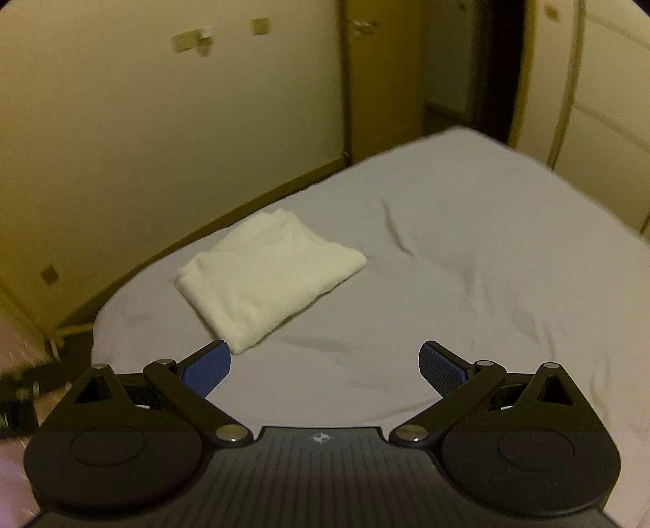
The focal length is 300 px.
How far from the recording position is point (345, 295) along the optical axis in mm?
594

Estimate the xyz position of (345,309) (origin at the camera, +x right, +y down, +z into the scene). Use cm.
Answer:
(3.7, 5.7, 57.3)

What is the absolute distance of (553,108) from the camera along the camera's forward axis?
133.1 centimetres

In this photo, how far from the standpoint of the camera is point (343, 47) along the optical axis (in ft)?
4.108

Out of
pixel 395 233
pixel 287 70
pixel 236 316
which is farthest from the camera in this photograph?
pixel 287 70

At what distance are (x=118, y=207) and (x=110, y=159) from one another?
242 millimetres

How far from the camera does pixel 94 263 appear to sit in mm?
1187

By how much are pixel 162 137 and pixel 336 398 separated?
1.227 meters

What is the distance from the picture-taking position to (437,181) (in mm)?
822

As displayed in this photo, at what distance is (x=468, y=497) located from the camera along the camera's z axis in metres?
0.038

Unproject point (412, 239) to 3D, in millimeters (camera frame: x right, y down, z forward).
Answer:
(199, -92, 675)

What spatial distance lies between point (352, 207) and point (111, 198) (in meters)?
1.090

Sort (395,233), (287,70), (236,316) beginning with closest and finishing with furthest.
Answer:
(236,316) → (395,233) → (287,70)

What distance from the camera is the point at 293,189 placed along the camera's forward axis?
1651mm

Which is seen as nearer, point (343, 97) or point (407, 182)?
point (407, 182)

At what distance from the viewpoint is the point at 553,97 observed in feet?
4.208

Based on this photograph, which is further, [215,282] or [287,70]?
[287,70]

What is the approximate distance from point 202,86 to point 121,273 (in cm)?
100.6

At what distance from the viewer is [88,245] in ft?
3.658

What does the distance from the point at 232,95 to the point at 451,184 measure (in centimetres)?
99.9

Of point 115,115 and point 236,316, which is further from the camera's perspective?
point 115,115

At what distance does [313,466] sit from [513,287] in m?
0.667

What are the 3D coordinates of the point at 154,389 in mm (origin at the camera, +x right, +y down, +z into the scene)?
(-51, 33, 76)
